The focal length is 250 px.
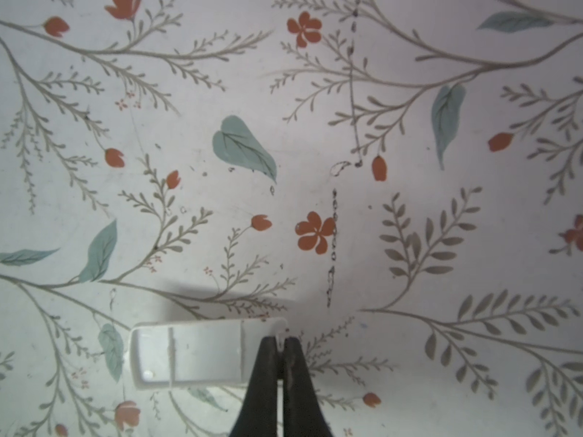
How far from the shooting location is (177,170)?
104mm

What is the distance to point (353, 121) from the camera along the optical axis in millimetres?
104

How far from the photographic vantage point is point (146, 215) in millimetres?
104

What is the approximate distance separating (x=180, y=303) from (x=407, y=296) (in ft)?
0.315

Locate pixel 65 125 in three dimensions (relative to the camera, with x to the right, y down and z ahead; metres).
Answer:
(-0.101, -0.039, 0.103)

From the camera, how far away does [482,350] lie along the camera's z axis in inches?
4.17

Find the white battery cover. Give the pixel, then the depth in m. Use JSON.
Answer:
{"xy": [191, 355], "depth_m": 0.100}

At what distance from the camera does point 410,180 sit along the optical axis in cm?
10.5

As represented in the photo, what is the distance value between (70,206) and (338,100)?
0.410ft

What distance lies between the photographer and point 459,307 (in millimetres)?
106

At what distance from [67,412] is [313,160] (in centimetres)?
14.9

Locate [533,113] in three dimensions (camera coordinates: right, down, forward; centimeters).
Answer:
(10.0, -4.1, 10.5)

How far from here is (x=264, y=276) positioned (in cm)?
10.5

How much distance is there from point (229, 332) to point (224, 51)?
0.112 meters

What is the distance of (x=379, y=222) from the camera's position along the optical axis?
105mm
